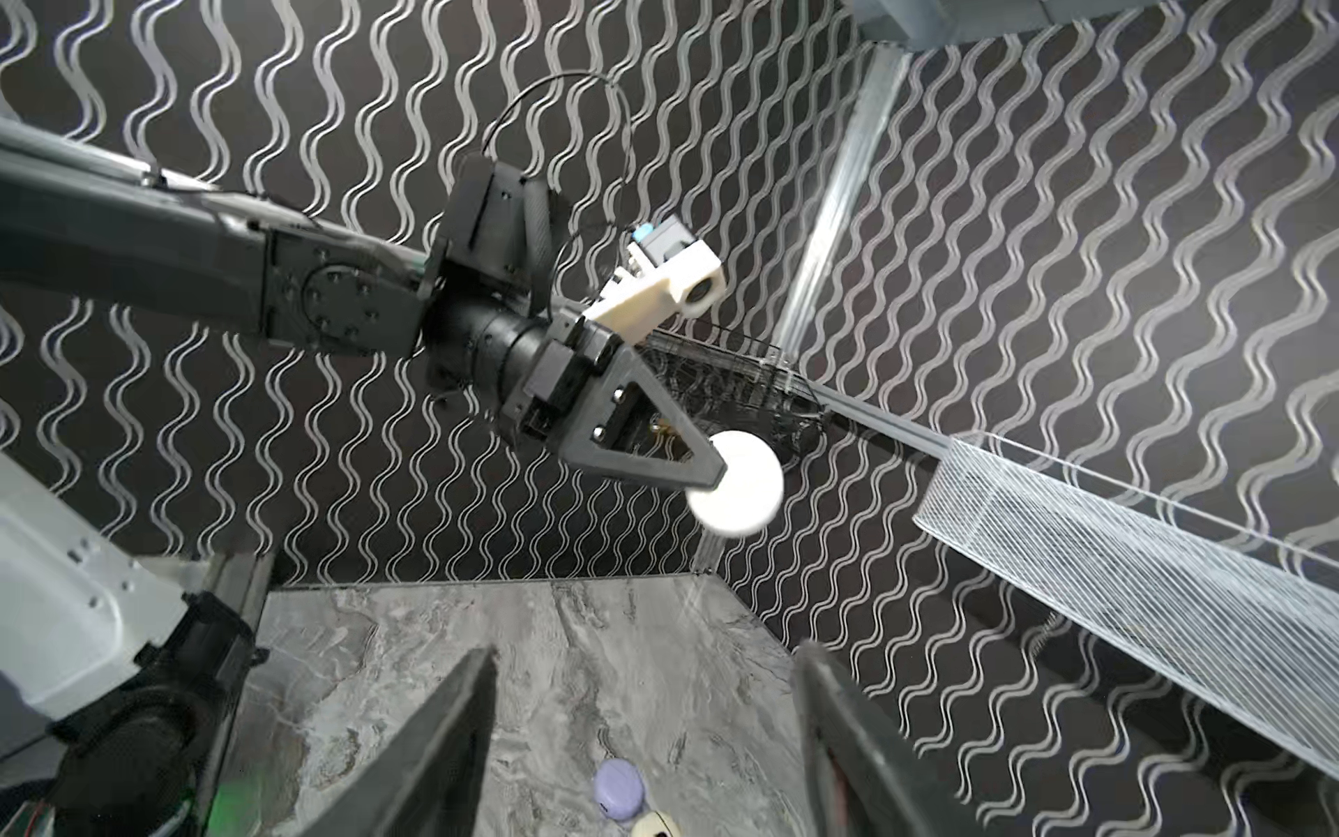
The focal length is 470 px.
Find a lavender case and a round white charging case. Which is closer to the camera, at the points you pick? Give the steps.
Lavender case: at (618, 789), depth ≈ 44.8 cm
Round white charging case: at (734, 483), depth ≈ 23.0 cm
Depths: 23.0 < 44.8
Closer: round white charging case
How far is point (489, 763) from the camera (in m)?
0.449
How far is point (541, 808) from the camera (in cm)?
42.8
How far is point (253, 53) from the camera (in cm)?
44.3
